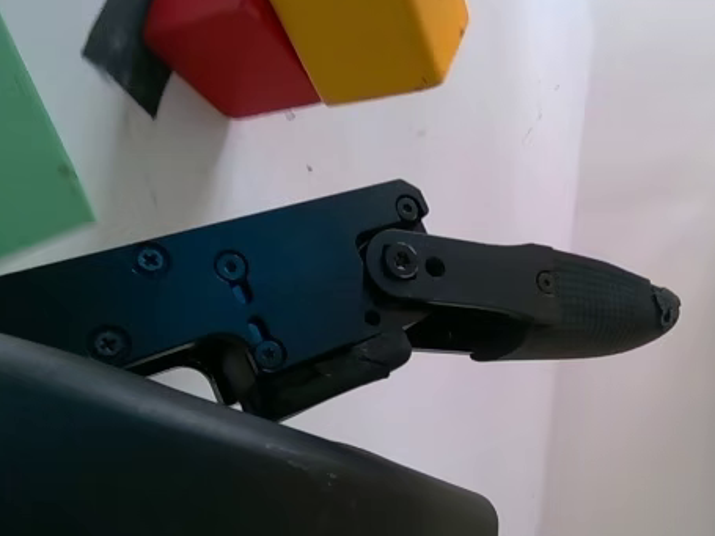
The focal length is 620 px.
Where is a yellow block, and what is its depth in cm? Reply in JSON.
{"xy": [373, 33], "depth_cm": 19.0}
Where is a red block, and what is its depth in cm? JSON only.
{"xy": [216, 29], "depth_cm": 19.4}
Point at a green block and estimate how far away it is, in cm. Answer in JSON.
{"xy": [5, 189], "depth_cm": 12.1}
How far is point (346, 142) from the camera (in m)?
0.326
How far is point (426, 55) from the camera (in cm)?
19.3
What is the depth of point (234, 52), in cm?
20.3
